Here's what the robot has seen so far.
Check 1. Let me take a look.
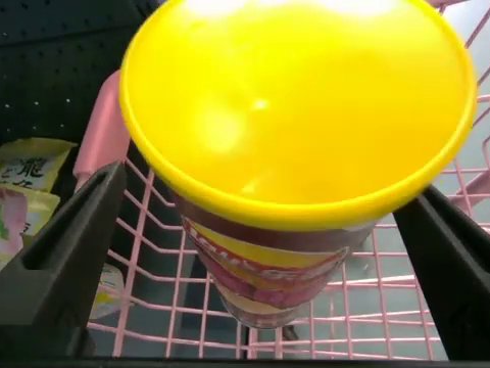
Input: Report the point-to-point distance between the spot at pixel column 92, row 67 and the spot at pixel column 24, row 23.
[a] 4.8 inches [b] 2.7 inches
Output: [b]
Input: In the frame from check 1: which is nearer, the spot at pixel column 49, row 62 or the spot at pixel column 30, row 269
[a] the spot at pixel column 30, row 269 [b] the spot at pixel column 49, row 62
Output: [a]
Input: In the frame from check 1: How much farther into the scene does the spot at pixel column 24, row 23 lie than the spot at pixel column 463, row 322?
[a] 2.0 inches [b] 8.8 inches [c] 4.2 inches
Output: [b]
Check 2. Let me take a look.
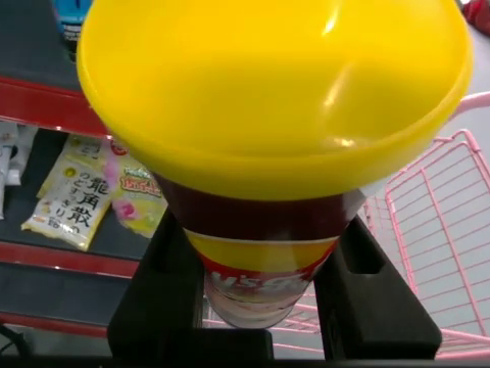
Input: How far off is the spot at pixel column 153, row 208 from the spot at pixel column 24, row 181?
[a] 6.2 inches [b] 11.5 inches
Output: [b]
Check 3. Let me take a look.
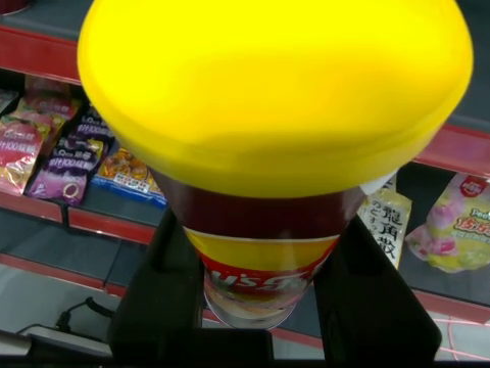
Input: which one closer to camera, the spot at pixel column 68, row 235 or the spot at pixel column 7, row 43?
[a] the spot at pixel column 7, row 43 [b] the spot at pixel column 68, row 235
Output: [a]
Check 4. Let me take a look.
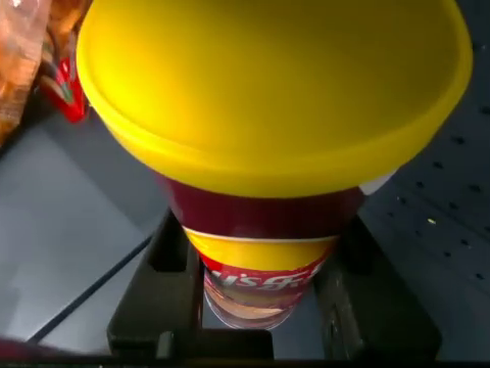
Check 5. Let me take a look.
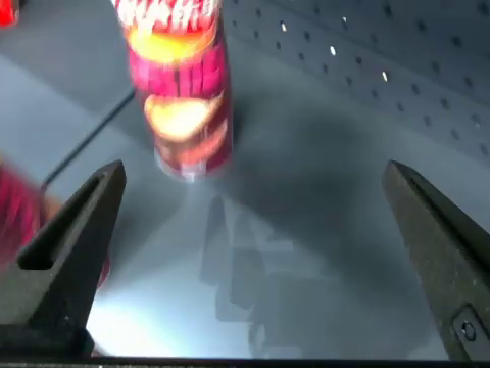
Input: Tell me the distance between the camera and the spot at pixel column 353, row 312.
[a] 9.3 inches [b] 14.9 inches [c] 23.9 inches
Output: [a]
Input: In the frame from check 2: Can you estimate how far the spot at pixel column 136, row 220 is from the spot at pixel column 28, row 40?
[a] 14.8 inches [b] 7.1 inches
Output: [a]
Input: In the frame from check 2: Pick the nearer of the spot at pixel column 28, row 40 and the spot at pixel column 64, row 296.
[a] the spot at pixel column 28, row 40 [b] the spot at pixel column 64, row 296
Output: [a]
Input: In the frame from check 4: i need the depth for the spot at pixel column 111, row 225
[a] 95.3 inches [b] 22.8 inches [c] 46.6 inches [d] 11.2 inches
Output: [d]
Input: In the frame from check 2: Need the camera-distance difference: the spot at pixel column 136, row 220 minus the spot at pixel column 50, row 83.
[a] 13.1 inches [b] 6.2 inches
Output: [a]
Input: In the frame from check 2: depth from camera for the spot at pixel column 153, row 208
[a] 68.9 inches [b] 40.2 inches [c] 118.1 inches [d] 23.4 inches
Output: [d]
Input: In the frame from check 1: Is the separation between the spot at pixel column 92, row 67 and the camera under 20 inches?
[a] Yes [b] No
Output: [a]
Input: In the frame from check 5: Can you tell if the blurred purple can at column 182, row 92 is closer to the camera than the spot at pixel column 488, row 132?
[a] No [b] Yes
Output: [b]
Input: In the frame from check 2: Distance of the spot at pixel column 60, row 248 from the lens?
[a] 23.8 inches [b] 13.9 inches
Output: [a]
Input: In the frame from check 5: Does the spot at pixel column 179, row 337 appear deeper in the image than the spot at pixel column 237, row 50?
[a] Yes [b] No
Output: [b]
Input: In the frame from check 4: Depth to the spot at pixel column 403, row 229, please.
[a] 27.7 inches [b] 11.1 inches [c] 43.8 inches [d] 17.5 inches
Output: [b]
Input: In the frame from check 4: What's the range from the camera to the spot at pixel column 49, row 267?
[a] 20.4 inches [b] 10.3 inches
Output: [b]
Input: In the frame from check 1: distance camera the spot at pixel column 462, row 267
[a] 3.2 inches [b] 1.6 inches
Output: [a]
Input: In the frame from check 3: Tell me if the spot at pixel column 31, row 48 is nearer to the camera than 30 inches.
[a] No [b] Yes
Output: [b]
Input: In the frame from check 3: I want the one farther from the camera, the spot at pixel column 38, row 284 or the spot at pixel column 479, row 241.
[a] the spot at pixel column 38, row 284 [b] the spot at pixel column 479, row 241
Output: [a]
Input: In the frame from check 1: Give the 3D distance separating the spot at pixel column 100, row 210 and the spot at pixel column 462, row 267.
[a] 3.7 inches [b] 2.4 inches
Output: [a]
